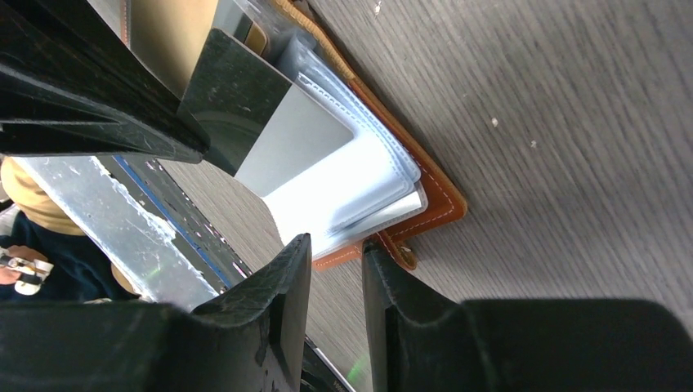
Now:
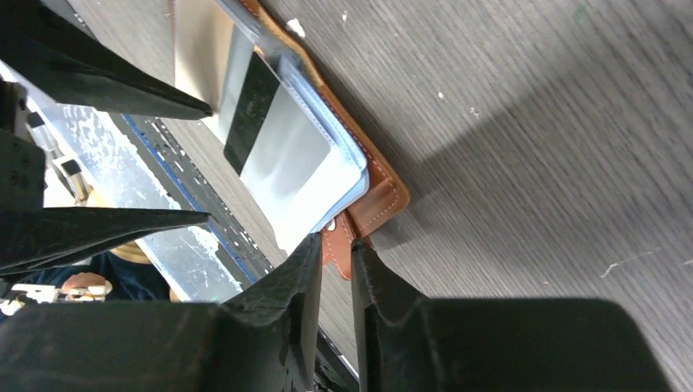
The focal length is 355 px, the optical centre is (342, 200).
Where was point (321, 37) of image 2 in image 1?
[340, 30]
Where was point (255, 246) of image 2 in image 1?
[222, 239]
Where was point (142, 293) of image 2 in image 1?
[79, 267]
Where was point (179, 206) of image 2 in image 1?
[125, 188]
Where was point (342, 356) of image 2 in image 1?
[317, 349]
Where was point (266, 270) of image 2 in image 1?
[236, 265]
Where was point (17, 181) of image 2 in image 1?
out of view
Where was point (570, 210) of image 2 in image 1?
[627, 260]
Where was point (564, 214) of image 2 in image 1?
[617, 263]
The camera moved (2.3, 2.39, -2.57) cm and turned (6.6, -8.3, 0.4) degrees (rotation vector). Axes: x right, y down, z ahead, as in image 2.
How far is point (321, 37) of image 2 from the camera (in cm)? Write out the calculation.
Match in image 1: (340, 30)
Lens distortion: small
Corrected for the turn = (340, 30) rotated by (-6.6, 8.3, -0.4) degrees = (390, 76)
Parallax in x = 390 - 321 = 69 px
Pixels from centre = 390 - 342 = 48 px
Depth = (focal length * move right - pixels from centre * move ahead) / parallax = (355 * 2.3 - 48 * (-2.57)) / 69 = (816.5 - (-123.36)) / 69 = 939.86 / 69 = 13.6 cm
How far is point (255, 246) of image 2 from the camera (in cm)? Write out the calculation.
Match in image 1: (222, 239)
Lens distortion: small
Corrected for the turn = (222, 239) rotated by (-6.6, 8.3, -0.4) degrees = (276, 280)
Parallax in y = 280 - 246 = 34 px
Pixels from centre = 280 - 200 = 80 px
Depth = (focal length * move down - pixels from centre * move ahead) / parallax = (355 * 2.39 - 80 * (-2.57)) / 34 = (848.45 - (-205.6)) / 34 = 1054.05 / 34 = 31.0 cm
